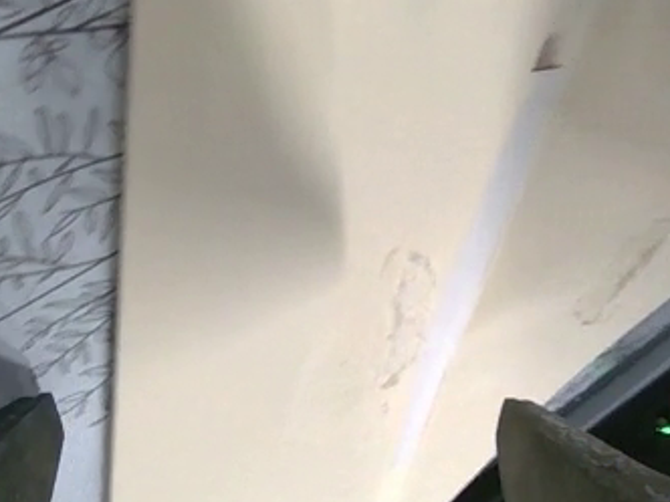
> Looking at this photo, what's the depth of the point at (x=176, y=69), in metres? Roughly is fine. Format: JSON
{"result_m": 0.13}
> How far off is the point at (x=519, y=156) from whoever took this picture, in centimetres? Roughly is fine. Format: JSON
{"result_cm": 20}
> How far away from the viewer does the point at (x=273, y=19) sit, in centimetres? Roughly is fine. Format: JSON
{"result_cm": 13}
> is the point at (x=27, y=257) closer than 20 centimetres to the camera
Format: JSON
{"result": true}
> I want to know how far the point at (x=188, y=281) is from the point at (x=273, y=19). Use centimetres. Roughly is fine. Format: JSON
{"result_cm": 5}
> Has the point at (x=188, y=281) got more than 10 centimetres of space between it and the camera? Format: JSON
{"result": true}
